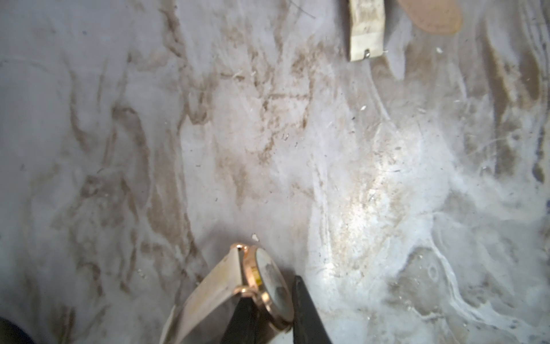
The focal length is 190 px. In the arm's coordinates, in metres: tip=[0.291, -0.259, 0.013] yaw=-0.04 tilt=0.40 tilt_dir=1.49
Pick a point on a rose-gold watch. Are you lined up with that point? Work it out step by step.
Rose-gold watch: pixel (267, 285)
Going straight down, the gripper lands at: (271, 288)
Gap right in the picture ≈ -0.003 m
Gap up in the picture ≈ 0.014 m
Picture right, in the arm's axes = (cos(yaw), sin(yaw)) = (cos(-0.04), sin(-0.04)) = (0.999, -0.040)
Picture up, in the arm's axes = (-sin(yaw), cos(yaw)) = (0.040, 0.999)
Move = gap right × picture right + gap up × picture up = -0.003 × (0.999, -0.040) + 0.014 × (0.040, 0.999) = (-0.002, 0.014) m
New position = tip + move = (0.291, -0.259) + (-0.002, 0.014) = (0.289, -0.245) m
Distance to move = √((-0.002)² + 0.014²) = 0.014 m
Lined up (within 0.02 m)? 0.014 < 0.02, so yes
